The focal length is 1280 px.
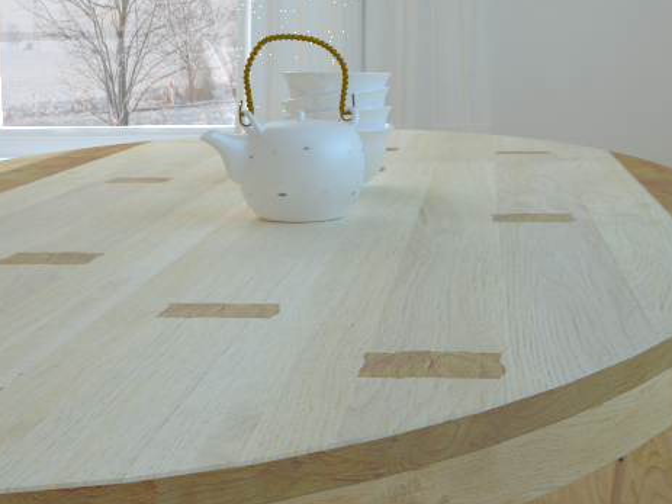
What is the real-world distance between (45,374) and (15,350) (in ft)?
0.23

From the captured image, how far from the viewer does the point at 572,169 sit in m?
1.93

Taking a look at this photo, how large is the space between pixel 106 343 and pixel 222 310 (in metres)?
0.12

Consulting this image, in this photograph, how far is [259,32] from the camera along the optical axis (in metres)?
3.87

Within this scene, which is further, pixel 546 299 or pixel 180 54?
pixel 180 54

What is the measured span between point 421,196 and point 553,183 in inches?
8.6

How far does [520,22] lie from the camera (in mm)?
3865

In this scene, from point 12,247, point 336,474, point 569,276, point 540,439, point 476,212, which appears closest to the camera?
point 336,474

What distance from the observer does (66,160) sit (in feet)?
7.19

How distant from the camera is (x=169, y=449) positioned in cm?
68

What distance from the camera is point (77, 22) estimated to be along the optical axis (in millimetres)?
4118

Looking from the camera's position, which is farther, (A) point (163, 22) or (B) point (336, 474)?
(A) point (163, 22)

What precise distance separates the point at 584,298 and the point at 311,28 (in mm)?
2908

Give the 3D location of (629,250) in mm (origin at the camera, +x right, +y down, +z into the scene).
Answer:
(281, -2, 1230)

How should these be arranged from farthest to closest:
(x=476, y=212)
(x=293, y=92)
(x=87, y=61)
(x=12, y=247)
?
1. (x=87, y=61)
2. (x=293, y=92)
3. (x=476, y=212)
4. (x=12, y=247)

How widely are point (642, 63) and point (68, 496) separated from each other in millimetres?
3451

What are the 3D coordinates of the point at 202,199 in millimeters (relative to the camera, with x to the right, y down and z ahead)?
(-172, -68, 1656)

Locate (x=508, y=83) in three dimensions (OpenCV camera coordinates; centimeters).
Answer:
(53, -52, 390)

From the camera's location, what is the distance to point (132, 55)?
4116mm

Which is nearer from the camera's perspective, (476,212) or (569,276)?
(569,276)

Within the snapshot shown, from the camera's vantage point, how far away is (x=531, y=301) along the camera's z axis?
1.01 metres

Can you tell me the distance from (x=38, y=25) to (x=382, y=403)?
362cm

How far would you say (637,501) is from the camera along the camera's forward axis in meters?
2.58
